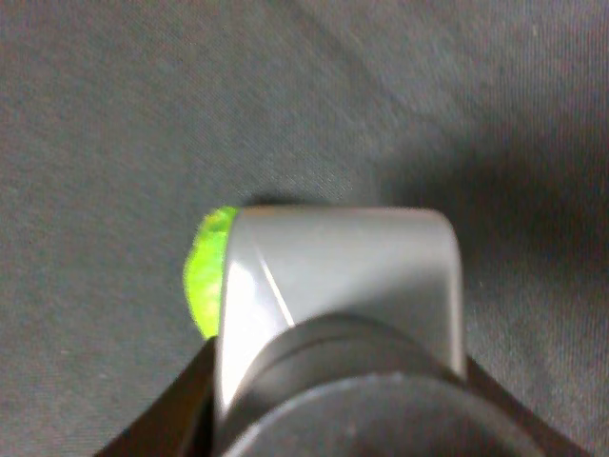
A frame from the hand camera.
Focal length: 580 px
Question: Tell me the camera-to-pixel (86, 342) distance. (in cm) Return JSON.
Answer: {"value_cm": 28.5}

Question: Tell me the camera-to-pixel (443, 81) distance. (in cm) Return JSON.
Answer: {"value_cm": 28.6}

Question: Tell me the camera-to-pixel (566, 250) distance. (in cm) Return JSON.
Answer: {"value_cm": 28.1}

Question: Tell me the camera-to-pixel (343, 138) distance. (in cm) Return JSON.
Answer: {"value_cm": 28.6}

